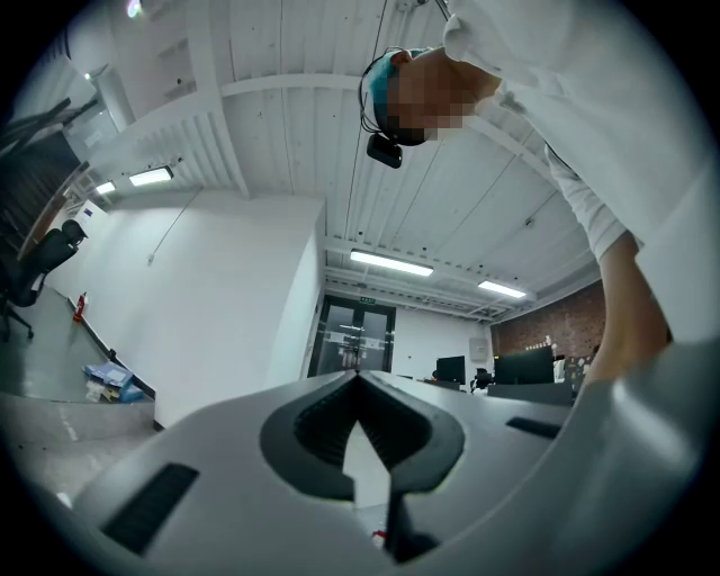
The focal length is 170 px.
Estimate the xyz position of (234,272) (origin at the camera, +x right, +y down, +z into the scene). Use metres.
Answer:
(-1.122, -0.131, 1.314)

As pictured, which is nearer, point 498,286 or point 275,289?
point 275,289

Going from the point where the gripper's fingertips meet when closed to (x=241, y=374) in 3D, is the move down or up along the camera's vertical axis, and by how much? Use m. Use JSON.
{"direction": "down", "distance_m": 0.589}

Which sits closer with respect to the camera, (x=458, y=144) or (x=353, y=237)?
(x=458, y=144)

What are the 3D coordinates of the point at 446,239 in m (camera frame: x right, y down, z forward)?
(1.208, -0.682, 2.194)

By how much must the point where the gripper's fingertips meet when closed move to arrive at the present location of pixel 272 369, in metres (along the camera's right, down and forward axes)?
(-0.695, 0.595, 1.064)

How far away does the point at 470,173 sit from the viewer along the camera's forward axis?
131.7cm

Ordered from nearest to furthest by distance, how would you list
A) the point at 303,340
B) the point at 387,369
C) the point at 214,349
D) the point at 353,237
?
the point at 214,349 → the point at 303,340 → the point at 353,237 → the point at 387,369

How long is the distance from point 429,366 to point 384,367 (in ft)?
3.682

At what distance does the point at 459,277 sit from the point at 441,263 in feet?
1.305

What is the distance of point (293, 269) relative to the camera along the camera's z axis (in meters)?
1.438

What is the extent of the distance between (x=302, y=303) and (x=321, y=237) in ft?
3.063

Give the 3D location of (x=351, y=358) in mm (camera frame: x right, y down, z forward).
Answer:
(-193, 1592, 3631)

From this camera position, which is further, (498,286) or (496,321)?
(496,321)

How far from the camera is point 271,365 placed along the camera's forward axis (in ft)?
3.752

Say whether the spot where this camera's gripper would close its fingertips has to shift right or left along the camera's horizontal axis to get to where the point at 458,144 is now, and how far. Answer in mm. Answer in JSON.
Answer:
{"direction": "right", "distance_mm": 855}

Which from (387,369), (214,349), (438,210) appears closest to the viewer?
(214,349)

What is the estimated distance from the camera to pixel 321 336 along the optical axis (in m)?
3.691

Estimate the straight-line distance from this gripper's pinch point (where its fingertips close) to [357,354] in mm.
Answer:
3869

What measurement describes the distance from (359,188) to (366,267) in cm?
137.7

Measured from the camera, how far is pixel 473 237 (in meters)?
2.073

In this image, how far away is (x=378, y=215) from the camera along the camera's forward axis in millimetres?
2059

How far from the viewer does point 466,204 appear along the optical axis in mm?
1640

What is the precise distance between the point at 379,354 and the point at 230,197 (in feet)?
13.094

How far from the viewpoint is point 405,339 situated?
3.914m

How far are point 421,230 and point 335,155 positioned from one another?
4.556ft

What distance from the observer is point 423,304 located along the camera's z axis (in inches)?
155.53
